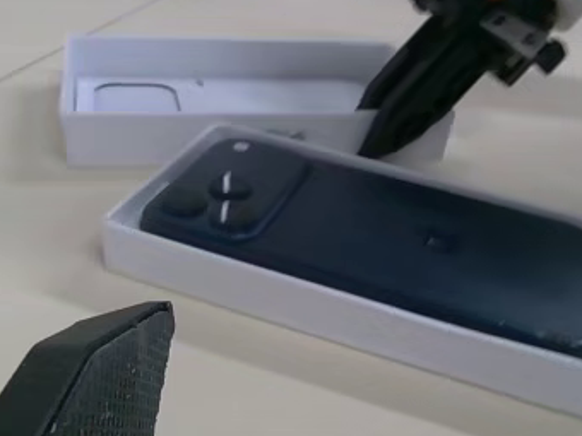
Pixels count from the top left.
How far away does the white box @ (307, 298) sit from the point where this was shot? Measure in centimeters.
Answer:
It's roughly 21.1 cm from the lens.
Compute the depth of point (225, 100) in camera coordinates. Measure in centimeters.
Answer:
The camera is 37.4 cm from point (225, 100).
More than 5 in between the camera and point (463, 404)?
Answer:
Yep.
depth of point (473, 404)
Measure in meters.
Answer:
It's 0.206 m away.
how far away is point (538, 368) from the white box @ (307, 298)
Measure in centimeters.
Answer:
I'd say 7.3 cm.
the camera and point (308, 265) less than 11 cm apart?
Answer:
Nope.
